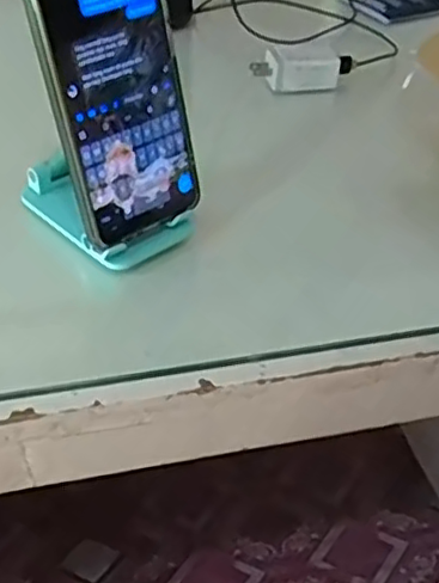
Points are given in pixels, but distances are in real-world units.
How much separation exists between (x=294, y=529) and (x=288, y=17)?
2.577 feet

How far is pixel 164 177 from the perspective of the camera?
0.424 m

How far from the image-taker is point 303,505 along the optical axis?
1.168m

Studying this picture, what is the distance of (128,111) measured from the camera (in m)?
0.397

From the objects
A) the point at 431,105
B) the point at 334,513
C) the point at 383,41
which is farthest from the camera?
the point at 334,513

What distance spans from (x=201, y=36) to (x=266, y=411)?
474mm

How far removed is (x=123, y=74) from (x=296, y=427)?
0.710 ft

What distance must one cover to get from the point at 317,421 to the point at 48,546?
2.625 feet

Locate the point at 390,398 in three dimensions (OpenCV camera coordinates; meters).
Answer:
(0.096, 0.060, 0.410)

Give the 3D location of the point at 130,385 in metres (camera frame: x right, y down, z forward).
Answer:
(-0.045, 0.047, 0.360)

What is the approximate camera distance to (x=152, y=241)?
1.427 ft

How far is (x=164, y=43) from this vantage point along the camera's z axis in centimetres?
40.0

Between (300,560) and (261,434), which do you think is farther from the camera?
(300,560)

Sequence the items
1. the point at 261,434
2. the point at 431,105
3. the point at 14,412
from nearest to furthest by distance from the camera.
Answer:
the point at 14,412, the point at 261,434, the point at 431,105

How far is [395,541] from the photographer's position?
1138mm

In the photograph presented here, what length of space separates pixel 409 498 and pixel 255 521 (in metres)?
0.255

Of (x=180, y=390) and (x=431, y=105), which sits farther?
(x=431, y=105)

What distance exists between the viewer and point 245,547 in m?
1.115

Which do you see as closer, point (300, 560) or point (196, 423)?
point (196, 423)

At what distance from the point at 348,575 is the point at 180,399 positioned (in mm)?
841

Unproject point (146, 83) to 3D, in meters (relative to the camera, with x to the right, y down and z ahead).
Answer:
(-0.041, -0.116, 0.400)

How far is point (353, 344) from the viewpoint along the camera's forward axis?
1.268 feet

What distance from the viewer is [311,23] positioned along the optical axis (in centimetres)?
73.4
